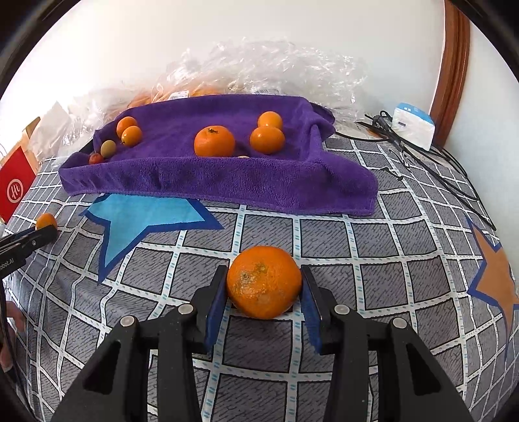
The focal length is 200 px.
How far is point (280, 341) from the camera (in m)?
0.095
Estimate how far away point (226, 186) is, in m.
0.155
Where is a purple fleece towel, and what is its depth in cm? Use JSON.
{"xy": [301, 179], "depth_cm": 14.3}
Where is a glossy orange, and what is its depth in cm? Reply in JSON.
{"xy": [263, 276], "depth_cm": 9.5}
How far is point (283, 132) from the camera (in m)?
0.245
